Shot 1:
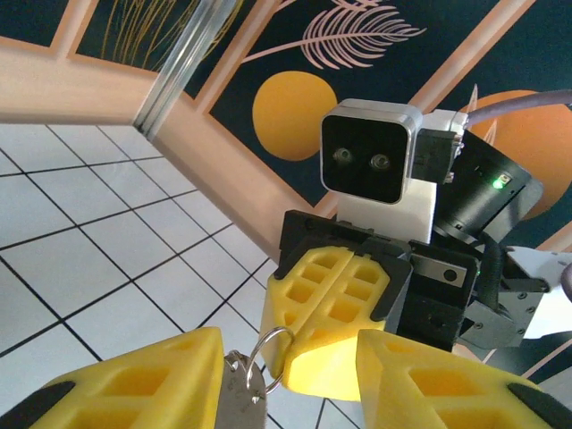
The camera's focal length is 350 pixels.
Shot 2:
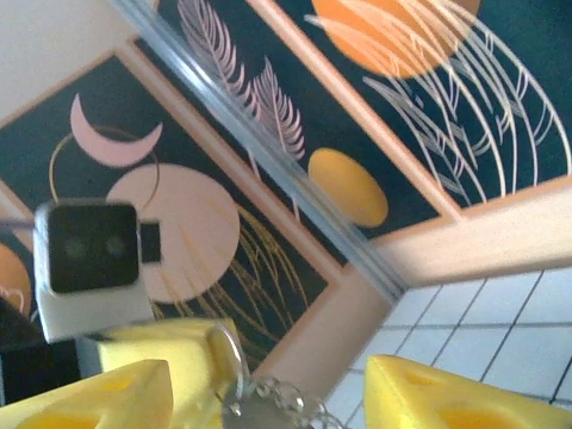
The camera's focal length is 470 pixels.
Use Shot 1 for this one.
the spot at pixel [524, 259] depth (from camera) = 0.292 m
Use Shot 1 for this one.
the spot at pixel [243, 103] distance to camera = 0.739 m
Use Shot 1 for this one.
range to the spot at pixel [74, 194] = 0.483 m
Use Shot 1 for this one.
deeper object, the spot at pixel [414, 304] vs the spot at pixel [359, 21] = the spot at pixel [359, 21]
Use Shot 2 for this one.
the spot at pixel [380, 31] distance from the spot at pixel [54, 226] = 0.512 m
